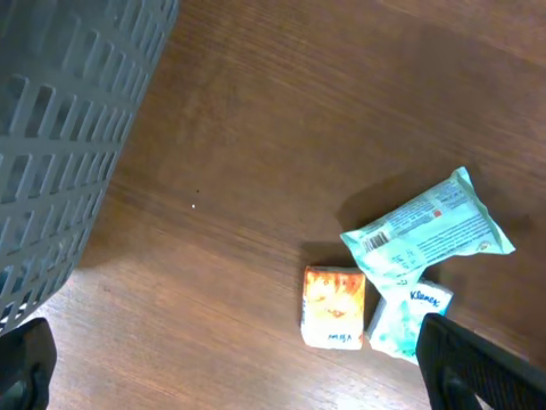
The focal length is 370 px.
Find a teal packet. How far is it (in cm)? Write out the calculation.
Position in the image: (440, 227)
Endpoints: (368, 276), (486, 209)
Span in the image = √((486 − 368)² + (276 − 209)²) = 136 px
Real span ≈ 11.4 cm
Distance = focal length × real span ÷ span in the image = 370 × 11.4 ÷ 136 = 31.0 cm
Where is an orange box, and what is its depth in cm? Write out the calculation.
Position in the image: (332, 318)
Endpoints: (331, 347), (335, 267)
Span in the image = √((335 − 331)² + (347 − 267)²) = 80 px
Real span ≈ 7.7 cm
Distance = focal length × real span ÷ span in the image = 370 × 7.7 ÷ 80 = 35.6 cm
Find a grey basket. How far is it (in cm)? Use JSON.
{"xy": [11, 79], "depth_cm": 16.3}
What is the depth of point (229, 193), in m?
0.371
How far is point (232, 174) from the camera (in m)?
0.369
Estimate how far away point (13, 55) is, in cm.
15.4
